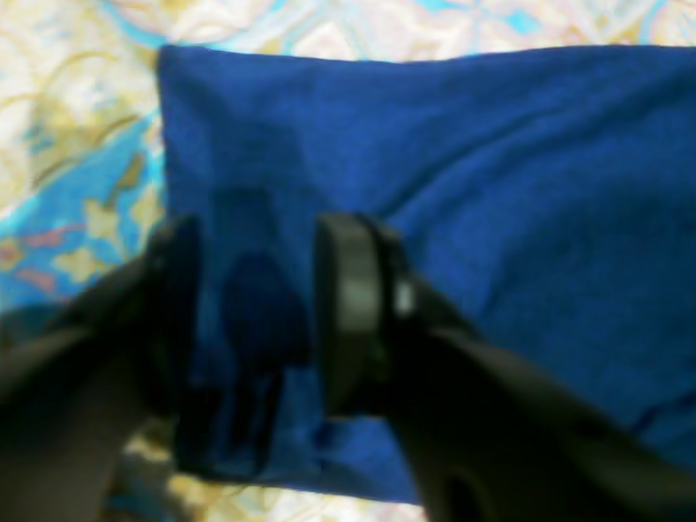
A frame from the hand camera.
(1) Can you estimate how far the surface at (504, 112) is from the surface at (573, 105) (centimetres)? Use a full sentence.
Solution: The actual distance between the surface at (573, 105) and the surface at (504, 112) is close to 3.0 cm.
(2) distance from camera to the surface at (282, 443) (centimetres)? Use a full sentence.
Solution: The camera is separated from the surface at (282, 443) by 17.6 cm.
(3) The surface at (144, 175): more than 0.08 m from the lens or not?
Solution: yes
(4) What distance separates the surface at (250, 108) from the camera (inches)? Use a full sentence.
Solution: The surface at (250, 108) appears at a camera distance of 7.0 in.
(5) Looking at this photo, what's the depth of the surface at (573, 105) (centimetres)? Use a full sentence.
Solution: The surface at (573, 105) has a depth from the camera of 21.8 cm.
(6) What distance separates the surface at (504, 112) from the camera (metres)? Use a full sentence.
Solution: The distance from the camera to the surface at (504, 112) is 0.212 m.
